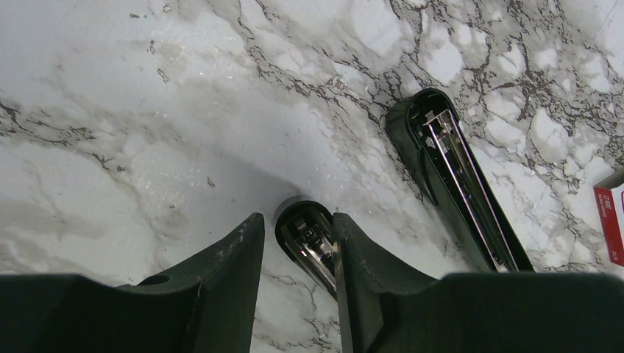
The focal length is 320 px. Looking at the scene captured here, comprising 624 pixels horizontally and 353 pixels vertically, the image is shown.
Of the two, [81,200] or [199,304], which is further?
[81,200]

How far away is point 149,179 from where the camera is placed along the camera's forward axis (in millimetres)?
152

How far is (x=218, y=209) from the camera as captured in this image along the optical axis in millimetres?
163

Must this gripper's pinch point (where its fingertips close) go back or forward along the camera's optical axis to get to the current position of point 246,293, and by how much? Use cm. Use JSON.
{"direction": "back", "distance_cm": 4.4}

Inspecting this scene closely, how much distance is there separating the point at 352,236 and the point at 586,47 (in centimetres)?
20.1

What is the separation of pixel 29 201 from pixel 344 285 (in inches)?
5.77

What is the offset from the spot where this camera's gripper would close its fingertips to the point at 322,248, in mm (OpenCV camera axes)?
(11, 14, 5)

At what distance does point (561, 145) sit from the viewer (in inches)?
8.04

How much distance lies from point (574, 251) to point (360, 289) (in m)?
0.235

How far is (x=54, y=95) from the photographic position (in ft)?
0.448

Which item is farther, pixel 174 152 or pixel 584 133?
pixel 584 133

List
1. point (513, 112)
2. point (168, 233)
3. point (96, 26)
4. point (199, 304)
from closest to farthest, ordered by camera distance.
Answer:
point (199, 304) → point (96, 26) → point (168, 233) → point (513, 112)

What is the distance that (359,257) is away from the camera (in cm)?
9.0

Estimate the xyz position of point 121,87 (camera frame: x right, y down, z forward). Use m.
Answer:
(-0.087, -0.041, 0.141)

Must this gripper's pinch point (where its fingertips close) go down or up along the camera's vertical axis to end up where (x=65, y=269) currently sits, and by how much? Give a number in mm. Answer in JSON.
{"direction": "down", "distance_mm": 24}

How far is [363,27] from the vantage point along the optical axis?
16.0 cm

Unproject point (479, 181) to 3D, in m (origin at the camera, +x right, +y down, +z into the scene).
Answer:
(0.084, 0.001, 0.161)

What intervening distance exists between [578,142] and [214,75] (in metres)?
0.228

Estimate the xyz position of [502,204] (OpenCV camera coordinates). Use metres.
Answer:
(0.120, 0.015, 0.203)

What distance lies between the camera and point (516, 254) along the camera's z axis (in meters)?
0.181

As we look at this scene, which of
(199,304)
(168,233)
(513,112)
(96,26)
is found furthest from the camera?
(513,112)

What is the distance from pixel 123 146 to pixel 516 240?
21.0 centimetres

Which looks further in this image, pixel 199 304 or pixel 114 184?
pixel 114 184

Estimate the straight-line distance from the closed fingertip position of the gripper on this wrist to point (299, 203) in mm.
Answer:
9

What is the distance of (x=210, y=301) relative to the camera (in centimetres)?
6.7

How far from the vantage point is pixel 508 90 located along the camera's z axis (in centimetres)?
18.7

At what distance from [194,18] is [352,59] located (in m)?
0.077
